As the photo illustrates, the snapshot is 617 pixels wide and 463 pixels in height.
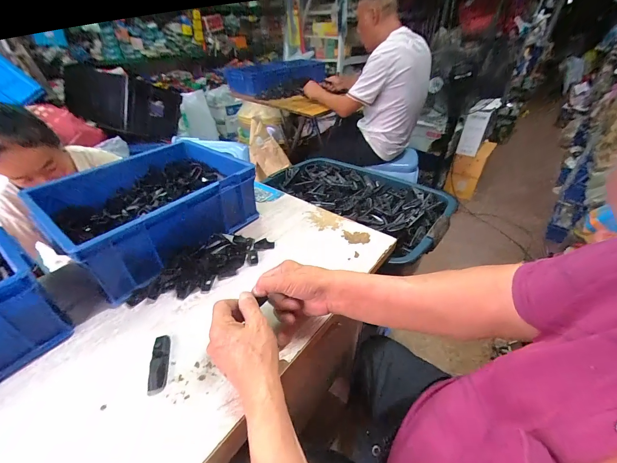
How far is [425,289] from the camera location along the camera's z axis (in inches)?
13.86

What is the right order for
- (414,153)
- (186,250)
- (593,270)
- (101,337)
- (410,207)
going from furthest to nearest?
1. (414,153)
2. (410,207)
3. (186,250)
4. (101,337)
5. (593,270)

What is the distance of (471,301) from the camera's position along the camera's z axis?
332 mm

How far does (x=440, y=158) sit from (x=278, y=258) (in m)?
1.805

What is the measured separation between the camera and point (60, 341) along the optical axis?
0.401 meters

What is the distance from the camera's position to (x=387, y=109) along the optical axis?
50.83 inches

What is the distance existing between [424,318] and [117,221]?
571mm

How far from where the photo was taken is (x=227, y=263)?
0.508m

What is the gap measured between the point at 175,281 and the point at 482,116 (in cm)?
202.4

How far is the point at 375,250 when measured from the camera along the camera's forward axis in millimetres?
545

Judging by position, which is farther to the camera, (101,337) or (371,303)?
(101,337)

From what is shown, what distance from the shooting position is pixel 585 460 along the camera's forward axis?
0.158 meters

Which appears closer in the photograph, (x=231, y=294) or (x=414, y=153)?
(x=231, y=294)

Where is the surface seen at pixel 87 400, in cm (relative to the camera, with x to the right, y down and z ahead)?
(-26.8, 20.5, 33.6)

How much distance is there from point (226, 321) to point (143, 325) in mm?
185

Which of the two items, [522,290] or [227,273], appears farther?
[227,273]

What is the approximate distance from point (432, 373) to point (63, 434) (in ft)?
1.958

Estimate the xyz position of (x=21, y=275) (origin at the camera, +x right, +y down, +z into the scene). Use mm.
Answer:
(-352, 54, 340)

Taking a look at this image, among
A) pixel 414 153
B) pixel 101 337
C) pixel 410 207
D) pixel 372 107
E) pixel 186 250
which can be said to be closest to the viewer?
pixel 101 337

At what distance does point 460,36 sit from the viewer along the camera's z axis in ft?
5.438

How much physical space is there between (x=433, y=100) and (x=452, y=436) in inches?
80.38

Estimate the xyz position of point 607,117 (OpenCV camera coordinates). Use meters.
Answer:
(1.782, -0.682, 1.653)

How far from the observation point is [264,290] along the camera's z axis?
1.233 feet
